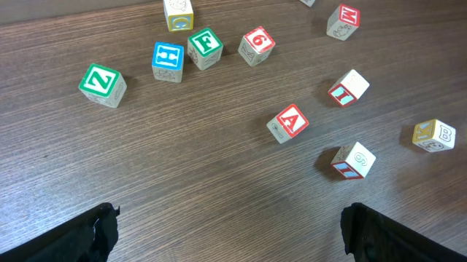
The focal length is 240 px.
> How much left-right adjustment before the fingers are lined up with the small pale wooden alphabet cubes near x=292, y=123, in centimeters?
6.4 cm right
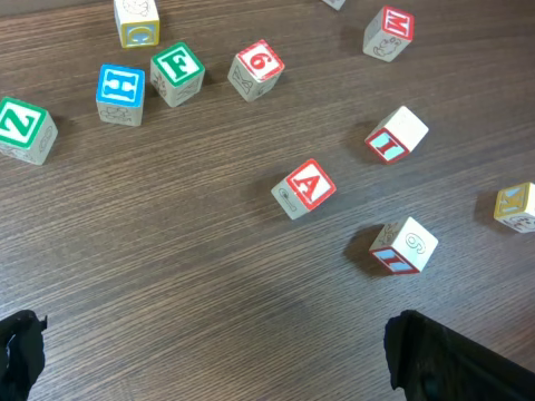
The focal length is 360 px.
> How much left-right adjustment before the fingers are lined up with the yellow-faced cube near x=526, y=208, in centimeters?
24.6 cm right
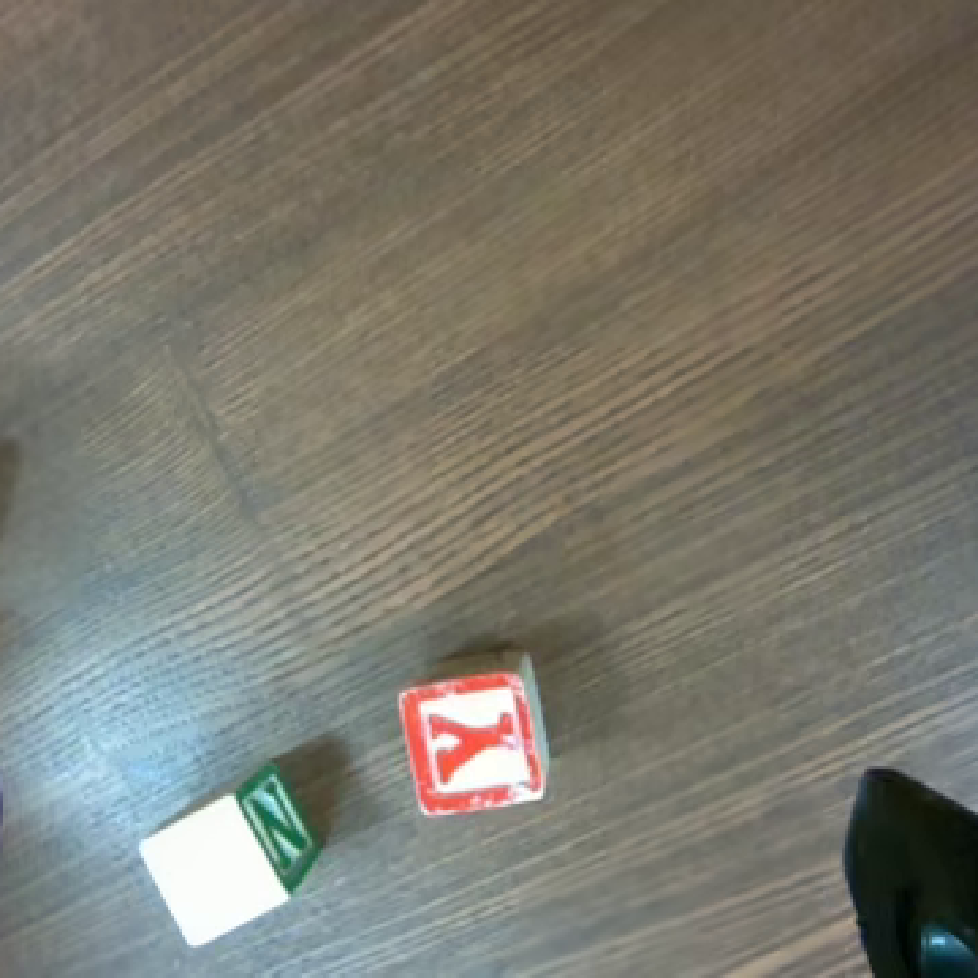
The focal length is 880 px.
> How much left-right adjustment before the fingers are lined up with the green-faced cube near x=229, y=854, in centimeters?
4.8 cm left
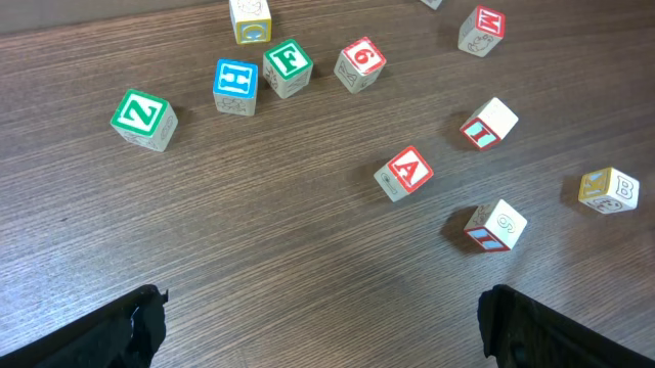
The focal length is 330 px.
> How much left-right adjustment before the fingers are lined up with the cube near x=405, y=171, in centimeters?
5.9 cm right
